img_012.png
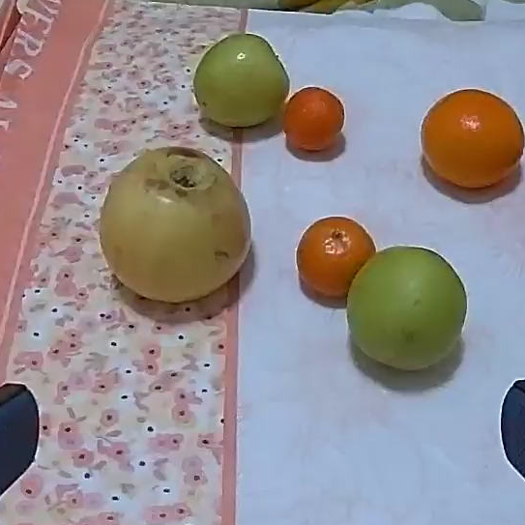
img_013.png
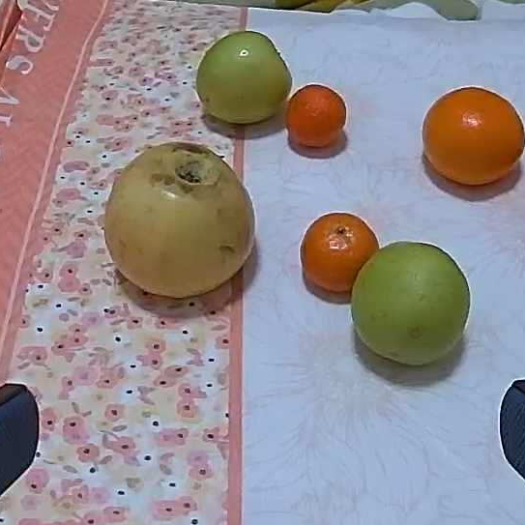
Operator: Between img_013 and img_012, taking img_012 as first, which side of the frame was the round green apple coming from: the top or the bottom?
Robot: the bottom
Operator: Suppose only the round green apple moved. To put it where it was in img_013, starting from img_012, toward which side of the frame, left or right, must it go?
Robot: left
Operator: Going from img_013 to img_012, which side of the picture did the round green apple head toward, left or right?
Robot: right
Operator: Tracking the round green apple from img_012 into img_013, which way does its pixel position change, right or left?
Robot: left
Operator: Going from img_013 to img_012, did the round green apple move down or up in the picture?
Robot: down
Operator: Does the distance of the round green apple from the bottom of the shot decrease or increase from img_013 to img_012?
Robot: decrease
